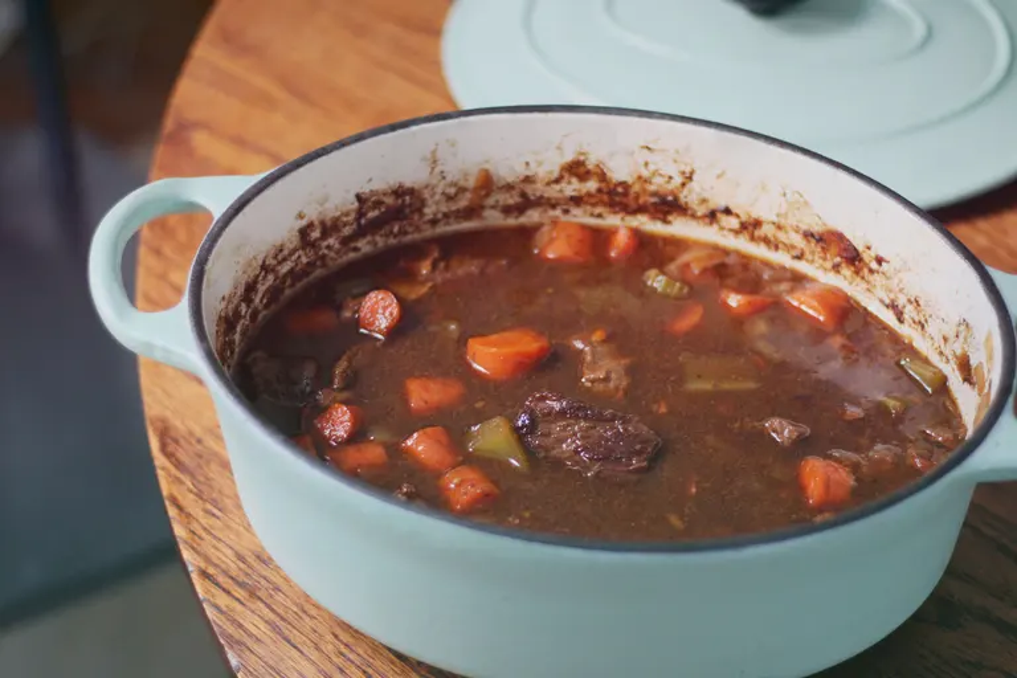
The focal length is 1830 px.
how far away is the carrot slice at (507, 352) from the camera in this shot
683 millimetres
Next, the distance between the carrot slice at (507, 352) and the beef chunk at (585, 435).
66 millimetres
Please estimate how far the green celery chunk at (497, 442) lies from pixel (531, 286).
109 millimetres
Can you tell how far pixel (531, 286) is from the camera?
731 millimetres
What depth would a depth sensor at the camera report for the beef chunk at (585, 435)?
630 millimetres
